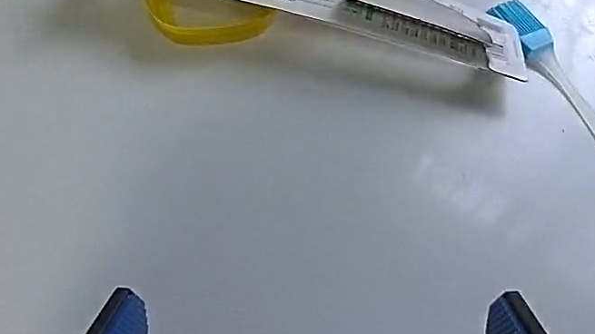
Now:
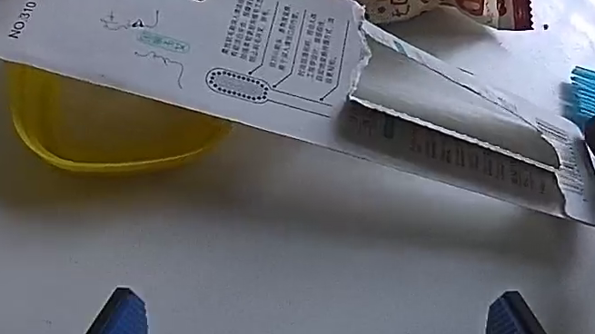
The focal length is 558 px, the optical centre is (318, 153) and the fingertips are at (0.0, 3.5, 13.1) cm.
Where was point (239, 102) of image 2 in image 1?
[281, 0]
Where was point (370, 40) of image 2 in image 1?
out of view
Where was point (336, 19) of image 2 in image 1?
out of view
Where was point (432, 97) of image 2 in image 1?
out of view
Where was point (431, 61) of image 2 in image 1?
out of view
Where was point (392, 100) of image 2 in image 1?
out of view
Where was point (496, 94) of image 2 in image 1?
[442, 1]
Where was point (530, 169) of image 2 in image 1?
[466, 40]
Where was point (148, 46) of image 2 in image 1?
out of view
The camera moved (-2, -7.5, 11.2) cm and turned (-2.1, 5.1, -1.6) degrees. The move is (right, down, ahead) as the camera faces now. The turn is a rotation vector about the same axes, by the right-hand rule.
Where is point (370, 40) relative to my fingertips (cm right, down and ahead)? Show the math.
Same point in image 1: out of view, so can't triangulate
Depth ≈ 17.5 cm
Right of the camera = (x - centre x) * depth / focal length = (370 - 318) * 17.5 / 558 = 1.6 cm
Down from the camera = (y - centre y) * depth / focal length = (40 - 153) * 17.5 / 558 = -3.5 cm
Offset = (right, down, depth) - fingertips = (1.6, -3.5, 17.5) - (0.0, 3.5, 13.1) = (1.6, -7.0, 4.4) cm
Is that point where the fingertips would close? no
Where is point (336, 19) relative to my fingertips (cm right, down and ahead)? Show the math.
Same point in image 1: out of view, so can't triangulate
Depth ≈ 16.8 cm
Right of the camera = (x - centre x) * depth / focal length = (336 - 318) * 16.8 / 558 = 0.5 cm
Down from the camera = (y - centre y) * depth / focal length = (19 - 153) * 16.8 / 558 = -4.0 cm
Offset = (right, down, depth) - fingertips = (0.5, -4.0, 16.8) - (0.0, 3.5, 13.1) = (0.5, -7.5, 3.7) cm
Is that point where the fingertips would close? no
